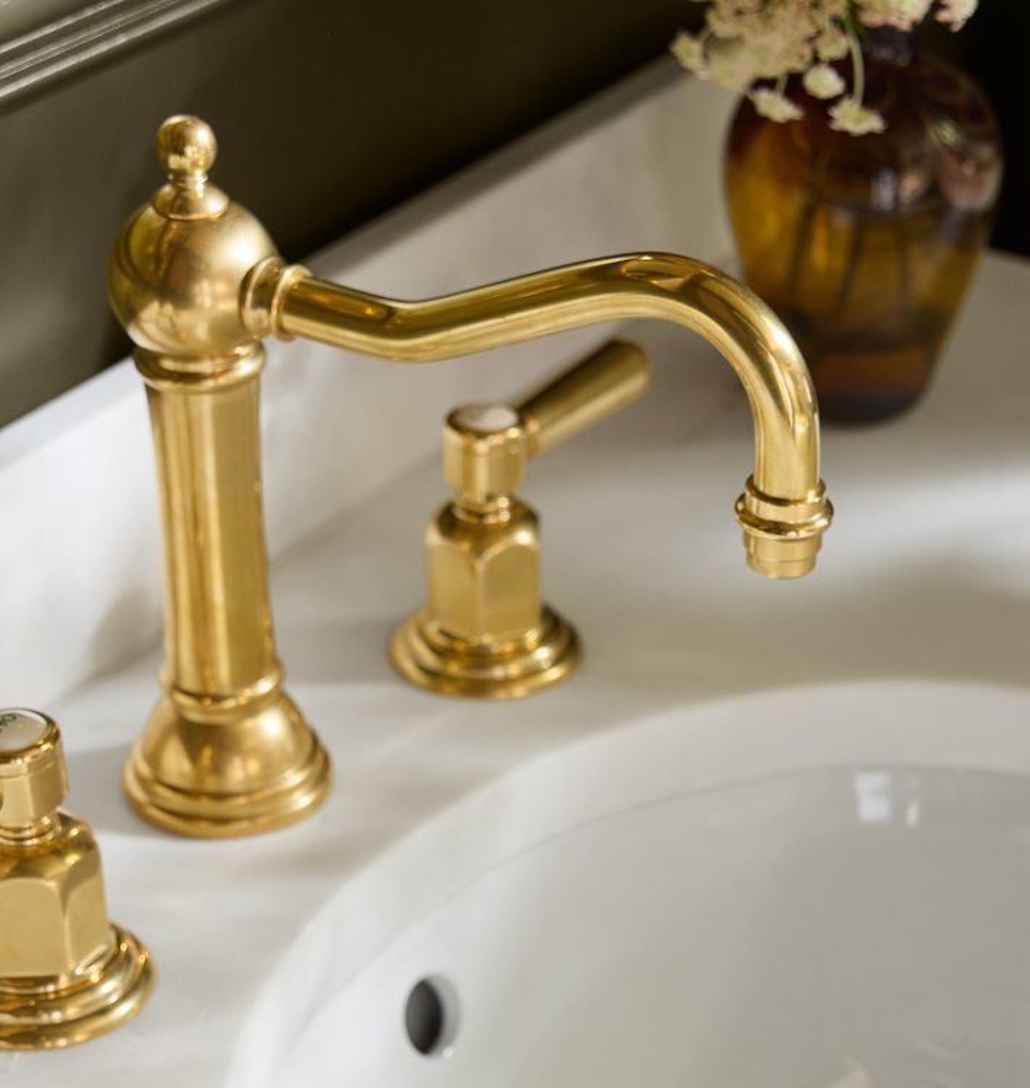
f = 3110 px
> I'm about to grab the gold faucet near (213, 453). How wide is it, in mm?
around 177 mm
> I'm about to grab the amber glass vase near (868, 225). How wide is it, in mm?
around 83 mm
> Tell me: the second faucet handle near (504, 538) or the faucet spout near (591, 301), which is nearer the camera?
the faucet spout
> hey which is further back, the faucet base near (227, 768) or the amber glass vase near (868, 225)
the amber glass vase
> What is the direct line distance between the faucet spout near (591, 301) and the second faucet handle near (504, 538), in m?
around 0.157 m
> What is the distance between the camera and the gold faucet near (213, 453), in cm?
around 81.6 cm
